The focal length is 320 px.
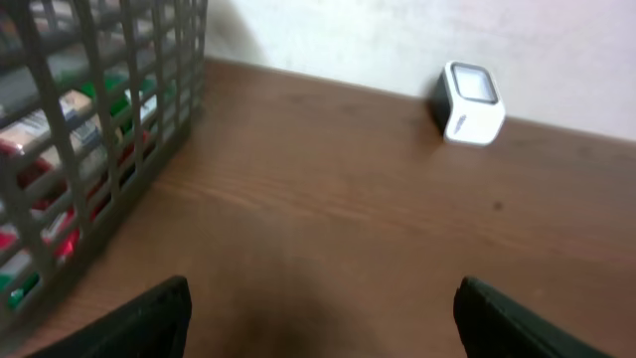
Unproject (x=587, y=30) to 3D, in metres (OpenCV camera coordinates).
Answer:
(0.439, -0.245, 0.525)

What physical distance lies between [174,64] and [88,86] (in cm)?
13.0

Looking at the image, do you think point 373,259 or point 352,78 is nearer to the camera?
point 373,259

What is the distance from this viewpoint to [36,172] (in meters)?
0.178

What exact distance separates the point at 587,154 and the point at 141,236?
699 mm

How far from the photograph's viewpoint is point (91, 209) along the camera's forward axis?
0.233m

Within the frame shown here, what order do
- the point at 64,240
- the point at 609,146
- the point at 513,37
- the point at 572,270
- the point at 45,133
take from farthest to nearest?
the point at 609,146, the point at 513,37, the point at 572,270, the point at 64,240, the point at 45,133

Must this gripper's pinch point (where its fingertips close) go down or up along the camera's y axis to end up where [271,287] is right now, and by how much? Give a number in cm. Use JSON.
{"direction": "down", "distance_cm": 5.8}

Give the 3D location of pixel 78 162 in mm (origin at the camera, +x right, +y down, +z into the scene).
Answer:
(-150, -10, 197)

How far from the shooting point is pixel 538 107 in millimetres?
616

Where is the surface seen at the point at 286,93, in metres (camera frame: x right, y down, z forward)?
(-0.055, -0.140, 0.530)

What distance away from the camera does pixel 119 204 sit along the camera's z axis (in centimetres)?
28.2

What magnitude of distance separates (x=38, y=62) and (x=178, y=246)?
0.580 ft

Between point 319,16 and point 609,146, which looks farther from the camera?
point 609,146

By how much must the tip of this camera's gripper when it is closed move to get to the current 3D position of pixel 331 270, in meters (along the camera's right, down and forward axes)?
(0.011, 0.050, 0.200)

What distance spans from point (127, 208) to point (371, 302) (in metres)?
0.241

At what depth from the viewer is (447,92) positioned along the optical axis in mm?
509

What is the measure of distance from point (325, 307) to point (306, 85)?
40.6 centimetres

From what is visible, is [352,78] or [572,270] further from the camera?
[352,78]

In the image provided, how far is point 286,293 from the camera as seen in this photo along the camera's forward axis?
0.270m

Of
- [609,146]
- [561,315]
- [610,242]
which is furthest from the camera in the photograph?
[609,146]

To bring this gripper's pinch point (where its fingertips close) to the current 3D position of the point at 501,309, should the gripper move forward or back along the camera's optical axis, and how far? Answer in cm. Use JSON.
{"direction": "back", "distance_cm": 2.3}

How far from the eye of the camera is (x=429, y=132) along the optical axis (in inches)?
20.50

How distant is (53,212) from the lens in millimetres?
188

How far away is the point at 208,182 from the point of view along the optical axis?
1.149ft

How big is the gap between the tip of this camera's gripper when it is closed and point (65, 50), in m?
0.179

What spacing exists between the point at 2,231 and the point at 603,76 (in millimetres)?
811
